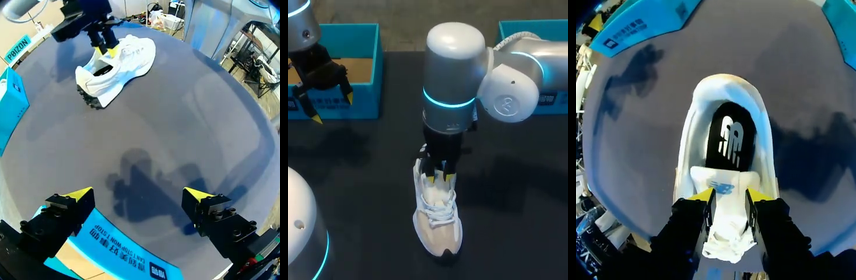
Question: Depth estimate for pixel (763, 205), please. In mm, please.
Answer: 74

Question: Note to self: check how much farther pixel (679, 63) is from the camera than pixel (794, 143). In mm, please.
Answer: 33

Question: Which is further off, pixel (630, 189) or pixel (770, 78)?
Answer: pixel (630, 189)

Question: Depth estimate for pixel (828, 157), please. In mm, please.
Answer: 154

